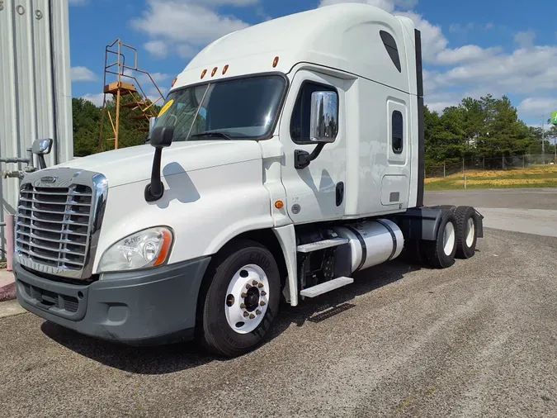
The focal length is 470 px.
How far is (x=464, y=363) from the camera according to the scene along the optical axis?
4027 mm

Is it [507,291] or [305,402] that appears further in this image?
[507,291]

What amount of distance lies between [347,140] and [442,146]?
67942 mm

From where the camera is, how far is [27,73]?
25.4 ft

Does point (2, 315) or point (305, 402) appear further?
point (2, 315)

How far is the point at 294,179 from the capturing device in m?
4.77

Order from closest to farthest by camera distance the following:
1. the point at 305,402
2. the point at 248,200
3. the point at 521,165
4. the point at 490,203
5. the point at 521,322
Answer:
the point at 305,402
the point at 248,200
the point at 521,322
the point at 490,203
the point at 521,165

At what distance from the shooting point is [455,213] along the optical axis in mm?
8891

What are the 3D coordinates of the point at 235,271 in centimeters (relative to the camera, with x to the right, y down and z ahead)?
(-37, 54, 406)

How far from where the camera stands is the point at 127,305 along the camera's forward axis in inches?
136

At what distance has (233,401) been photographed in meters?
3.36

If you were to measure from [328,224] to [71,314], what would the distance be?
10.1ft

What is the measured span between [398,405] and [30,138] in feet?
23.4

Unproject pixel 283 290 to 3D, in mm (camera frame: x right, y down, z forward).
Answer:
(51, 832, 4836)

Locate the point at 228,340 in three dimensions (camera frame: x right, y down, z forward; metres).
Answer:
(-0.42, 1.12, 4.02)

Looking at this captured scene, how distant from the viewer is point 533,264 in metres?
8.24

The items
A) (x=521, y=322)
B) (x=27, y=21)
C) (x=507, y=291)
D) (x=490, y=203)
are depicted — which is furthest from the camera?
(x=490, y=203)

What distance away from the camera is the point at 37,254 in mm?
3932

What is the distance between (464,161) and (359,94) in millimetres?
58228

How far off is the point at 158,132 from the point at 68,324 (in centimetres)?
166

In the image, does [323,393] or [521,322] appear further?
[521,322]

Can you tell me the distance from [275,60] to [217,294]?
2494mm

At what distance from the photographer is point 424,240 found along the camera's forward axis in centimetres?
780
